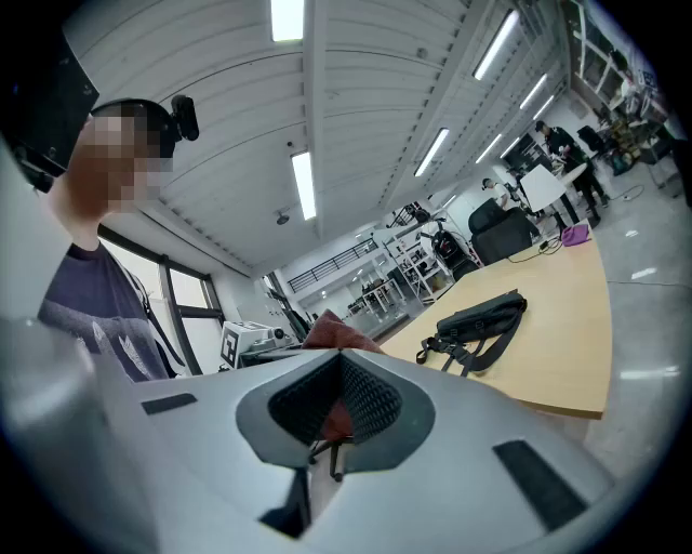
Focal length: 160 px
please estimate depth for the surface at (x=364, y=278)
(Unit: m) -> approximately 4.5 metres
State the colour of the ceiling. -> White
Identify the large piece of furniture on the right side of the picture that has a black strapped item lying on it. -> It is a table with a light wood-coloured top.
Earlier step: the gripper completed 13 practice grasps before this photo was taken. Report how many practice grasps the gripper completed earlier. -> 13 practice grasps
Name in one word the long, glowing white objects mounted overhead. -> Lights
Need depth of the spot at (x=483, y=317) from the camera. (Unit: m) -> approximately 0.4 metres
